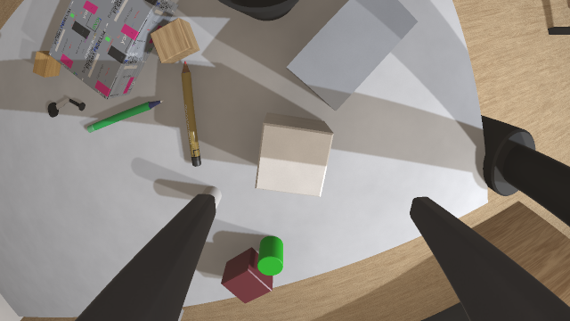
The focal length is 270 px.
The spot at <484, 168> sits 27 centimetres from the camera.
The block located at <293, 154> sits 21 centimetres from the camera.
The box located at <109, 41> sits 19 centimetres from the camera.
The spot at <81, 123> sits 26 centimetres from the camera.
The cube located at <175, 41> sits 21 centimetres from the camera.
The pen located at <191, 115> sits 25 centimetres from the camera.
